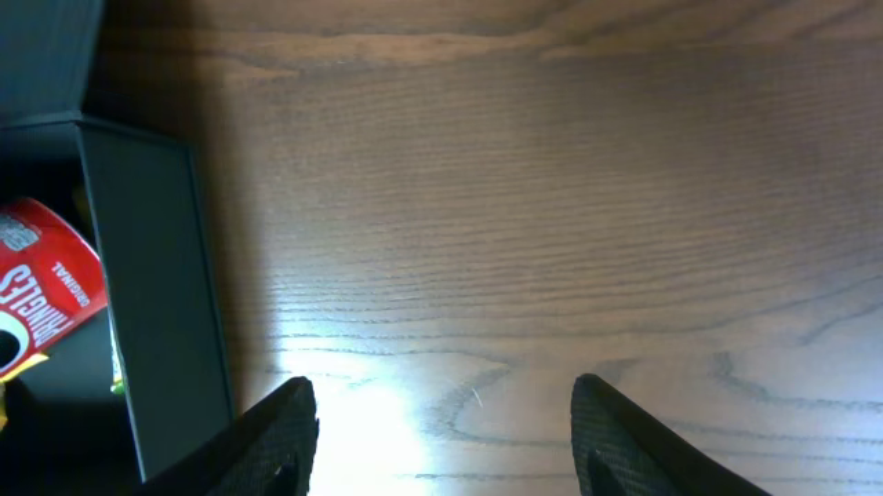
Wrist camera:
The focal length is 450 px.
Operator: Looking at a transparency of this image from its reverse side, is the red can at pixel (53, 295) to the left or right?
Robot: right
Operator: Which of the lid at pixel (50, 28) or the red can at pixel (53, 295) leaves more empty space between itself and the top of the image?
Robot: the red can
